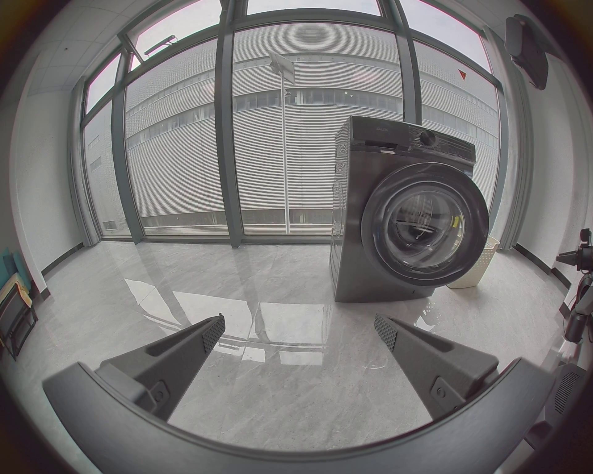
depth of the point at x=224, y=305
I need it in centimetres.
77.6 cm.

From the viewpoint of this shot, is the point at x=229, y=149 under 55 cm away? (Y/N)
N.

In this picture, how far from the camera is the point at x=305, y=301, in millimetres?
814 mm.

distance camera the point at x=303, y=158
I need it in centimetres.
118.2 cm.

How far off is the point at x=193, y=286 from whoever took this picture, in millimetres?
903 mm.

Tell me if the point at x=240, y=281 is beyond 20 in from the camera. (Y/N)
Y.

